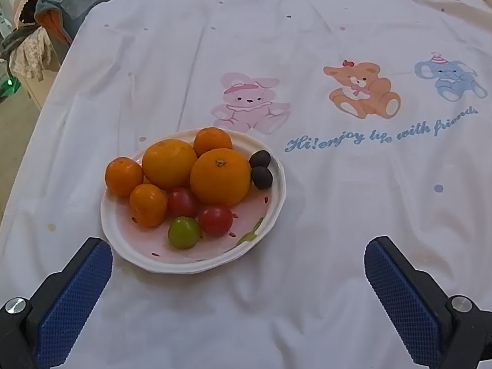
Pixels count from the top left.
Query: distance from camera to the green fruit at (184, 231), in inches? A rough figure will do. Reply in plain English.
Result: The camera is separated from the green fruit at (184, 231) by 11 in.
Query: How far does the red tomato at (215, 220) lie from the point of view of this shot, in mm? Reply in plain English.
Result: The camera is separated from the red tomato at (215, 220) by 286 mm.
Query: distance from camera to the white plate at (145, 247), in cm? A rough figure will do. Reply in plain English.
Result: The white plate at (145, 247) lies at roughly 29 cm from the camera.
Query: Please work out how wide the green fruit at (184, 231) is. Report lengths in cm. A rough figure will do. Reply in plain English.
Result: Side to side, the width of the green fruit at (184, 231) is about 3 cm.
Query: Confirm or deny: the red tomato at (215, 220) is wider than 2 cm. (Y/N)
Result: Y.
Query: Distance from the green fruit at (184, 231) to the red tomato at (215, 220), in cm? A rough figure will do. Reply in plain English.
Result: As the crow flies, the red tomato at (215, 220) to the green fruit at (184, 231) is 3 cm.
